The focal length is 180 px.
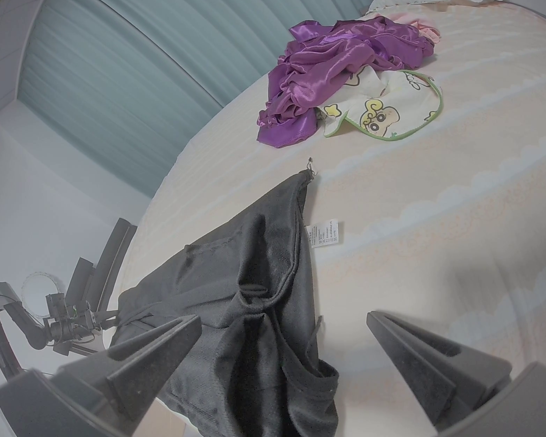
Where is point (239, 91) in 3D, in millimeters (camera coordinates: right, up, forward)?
(-277, 1037, 1304)

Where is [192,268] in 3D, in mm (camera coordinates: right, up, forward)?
(-101, -61, 210)

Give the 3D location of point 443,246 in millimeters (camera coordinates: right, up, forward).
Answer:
(100, -15, 80)

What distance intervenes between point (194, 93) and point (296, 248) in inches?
67.51

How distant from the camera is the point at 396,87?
142 millimetres

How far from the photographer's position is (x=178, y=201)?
19.54 inches

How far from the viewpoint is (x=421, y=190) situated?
10.5cm

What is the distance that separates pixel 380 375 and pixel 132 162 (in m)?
2.496

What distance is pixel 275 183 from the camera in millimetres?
221

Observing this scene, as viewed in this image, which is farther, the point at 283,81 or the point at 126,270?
the point at 126,270

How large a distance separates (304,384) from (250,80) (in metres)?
1.669

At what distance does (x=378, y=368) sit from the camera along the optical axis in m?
0.069

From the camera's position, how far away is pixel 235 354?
0.095m

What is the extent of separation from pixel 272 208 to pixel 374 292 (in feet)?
0.358

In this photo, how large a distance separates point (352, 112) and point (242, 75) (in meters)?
1.491

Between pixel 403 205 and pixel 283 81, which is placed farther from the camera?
pixel 283 81

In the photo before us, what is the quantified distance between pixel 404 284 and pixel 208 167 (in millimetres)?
482

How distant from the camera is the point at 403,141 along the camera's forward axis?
0.134m

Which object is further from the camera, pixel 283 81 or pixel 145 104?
pixel 145 104

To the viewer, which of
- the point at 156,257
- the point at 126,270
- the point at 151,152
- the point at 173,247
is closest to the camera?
the point at 173,247

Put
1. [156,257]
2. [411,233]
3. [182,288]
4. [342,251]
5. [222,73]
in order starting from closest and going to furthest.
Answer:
[411,233] → [342,251] → [182,288] → [156,257] → [222,73]

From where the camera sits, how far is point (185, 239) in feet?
1.029

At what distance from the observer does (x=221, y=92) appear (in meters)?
1.301
